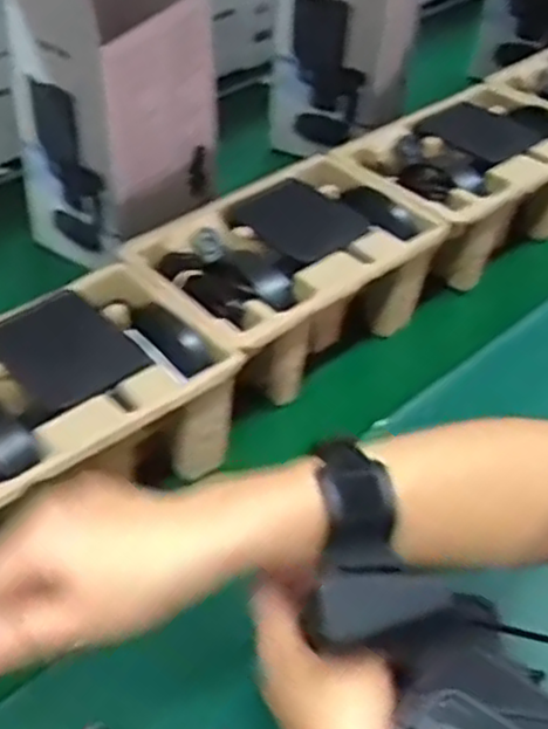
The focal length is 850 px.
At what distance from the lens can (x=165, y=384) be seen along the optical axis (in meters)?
0.54

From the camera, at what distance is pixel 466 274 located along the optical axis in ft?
2.58

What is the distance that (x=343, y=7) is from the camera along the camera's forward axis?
32.16 inches

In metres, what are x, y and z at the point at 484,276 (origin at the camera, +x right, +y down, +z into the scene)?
(0.189, -0.080, 0.779)

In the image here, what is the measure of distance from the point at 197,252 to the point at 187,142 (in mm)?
164

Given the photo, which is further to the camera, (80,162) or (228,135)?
(228,135)

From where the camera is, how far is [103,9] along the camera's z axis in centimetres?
76.1

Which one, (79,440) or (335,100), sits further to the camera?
(335,100)

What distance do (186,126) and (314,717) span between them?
0.53m

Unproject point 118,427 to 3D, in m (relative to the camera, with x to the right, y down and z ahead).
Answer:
(-0.093, 0.038, 0.505)

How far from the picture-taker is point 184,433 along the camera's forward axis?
591 millimetres

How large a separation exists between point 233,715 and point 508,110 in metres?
0.61

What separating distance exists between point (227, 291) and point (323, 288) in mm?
70

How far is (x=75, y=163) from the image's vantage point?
0.71 m

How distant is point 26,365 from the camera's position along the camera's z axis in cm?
56.4

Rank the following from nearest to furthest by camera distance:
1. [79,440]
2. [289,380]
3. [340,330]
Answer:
[79,440] < [289,380] < [340,330]

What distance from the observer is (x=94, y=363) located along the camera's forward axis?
56.8cm

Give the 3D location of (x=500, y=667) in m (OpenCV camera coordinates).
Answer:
(0.128, 0.172, 0.498)

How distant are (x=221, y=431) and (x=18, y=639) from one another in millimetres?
254

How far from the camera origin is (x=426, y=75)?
4.128ft

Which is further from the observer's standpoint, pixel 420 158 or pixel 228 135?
pixel 228 135

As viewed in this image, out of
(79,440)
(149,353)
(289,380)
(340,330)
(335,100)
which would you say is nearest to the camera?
(79,440)

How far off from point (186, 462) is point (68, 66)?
0.33 meters
